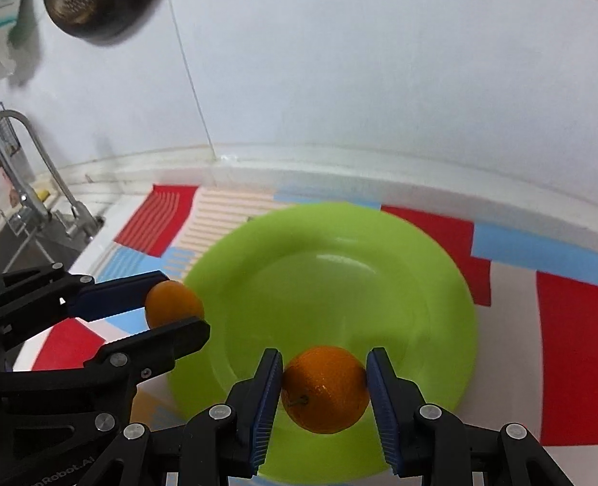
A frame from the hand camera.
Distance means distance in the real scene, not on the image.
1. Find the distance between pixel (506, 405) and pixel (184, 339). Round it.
20 cm
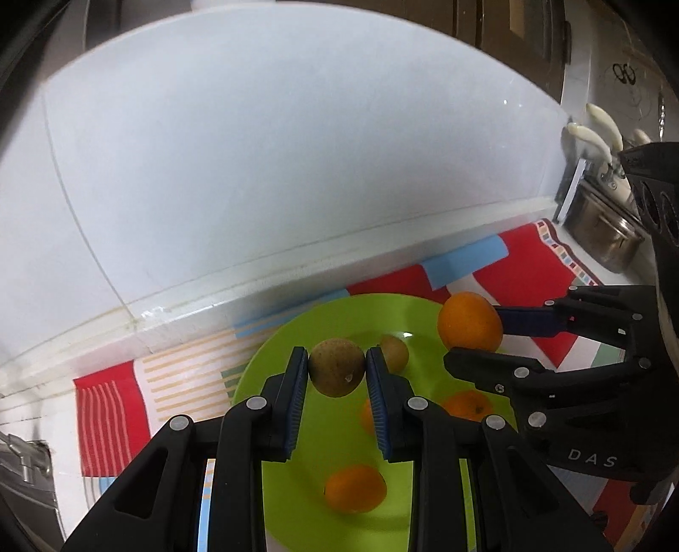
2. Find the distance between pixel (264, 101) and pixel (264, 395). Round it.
15 cm
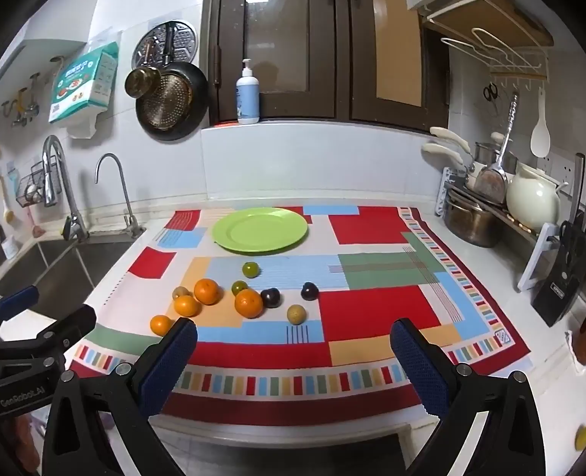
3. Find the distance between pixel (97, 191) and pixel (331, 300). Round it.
83 cm
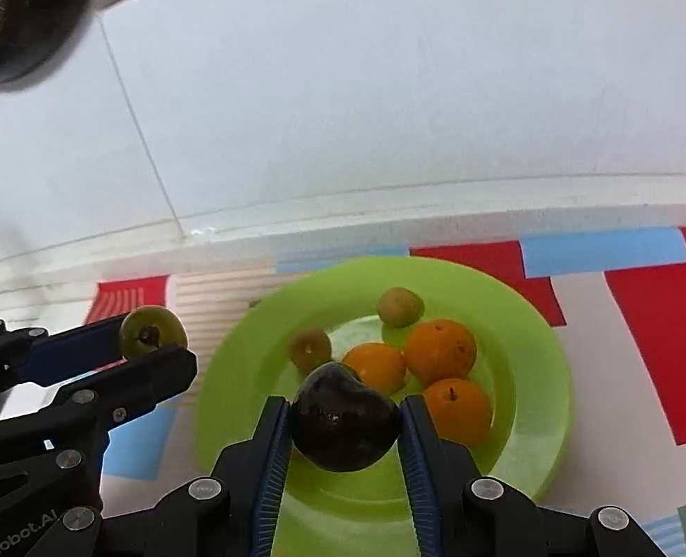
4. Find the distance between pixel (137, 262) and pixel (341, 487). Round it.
27 cm
